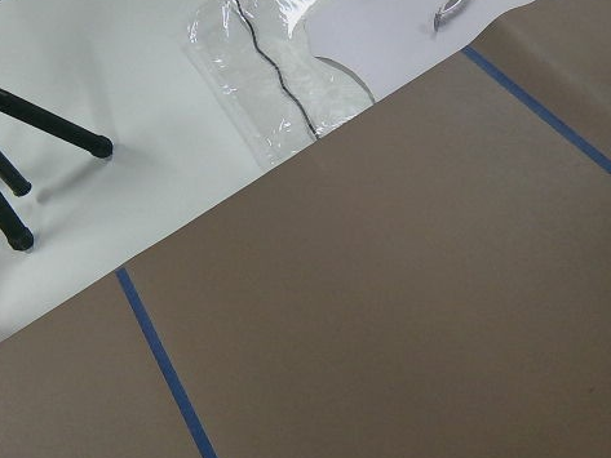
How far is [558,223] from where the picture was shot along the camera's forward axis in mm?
488

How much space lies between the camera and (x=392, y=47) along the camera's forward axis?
0.764 metres

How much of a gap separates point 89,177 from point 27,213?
88 mm

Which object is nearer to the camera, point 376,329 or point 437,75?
point 376,329

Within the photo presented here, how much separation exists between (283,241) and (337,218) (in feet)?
0.174

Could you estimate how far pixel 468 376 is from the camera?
0.446 metres

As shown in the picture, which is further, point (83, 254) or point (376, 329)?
point (83, 254)

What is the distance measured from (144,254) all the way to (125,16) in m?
0.507

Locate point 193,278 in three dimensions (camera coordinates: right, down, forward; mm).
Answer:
(-101, 44, 542)

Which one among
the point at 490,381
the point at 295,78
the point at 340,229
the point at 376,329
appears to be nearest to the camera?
the point at 490,381

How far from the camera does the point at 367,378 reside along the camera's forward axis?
18.19 inches

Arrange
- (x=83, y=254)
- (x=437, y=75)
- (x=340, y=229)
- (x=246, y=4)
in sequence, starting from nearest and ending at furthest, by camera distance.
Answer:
(x=340, y=229) < (x=437, y=75) < (x=83, y=254) < (x=246, y=4)

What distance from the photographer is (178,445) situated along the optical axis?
0.470 metres

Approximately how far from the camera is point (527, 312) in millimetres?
459

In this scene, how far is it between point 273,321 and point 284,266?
5.1 centimetres

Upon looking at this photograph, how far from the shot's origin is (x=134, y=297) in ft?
1.790

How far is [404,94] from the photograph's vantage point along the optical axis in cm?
59.0

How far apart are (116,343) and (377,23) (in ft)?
1.717

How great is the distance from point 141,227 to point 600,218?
490 millimetres

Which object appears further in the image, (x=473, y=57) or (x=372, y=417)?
(x=473, y=57)

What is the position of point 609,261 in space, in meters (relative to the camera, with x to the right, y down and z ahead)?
(0.237, 0.025, 0.464)

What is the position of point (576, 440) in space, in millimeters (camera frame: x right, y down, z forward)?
(187, 146, 408)

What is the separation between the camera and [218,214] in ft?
1.868
